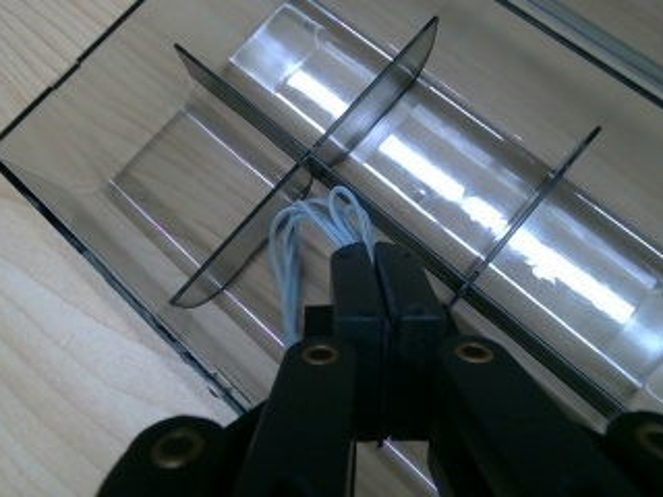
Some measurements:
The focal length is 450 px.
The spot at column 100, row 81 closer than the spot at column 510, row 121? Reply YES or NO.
YES
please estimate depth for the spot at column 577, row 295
approx. 14.3 cm
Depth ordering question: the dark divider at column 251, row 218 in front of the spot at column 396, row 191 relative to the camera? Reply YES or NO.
YES
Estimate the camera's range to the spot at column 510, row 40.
approx. 16.3 cm
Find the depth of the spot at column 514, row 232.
approx. 14.8 cm
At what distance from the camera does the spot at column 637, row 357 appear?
approx. 13.8 cm
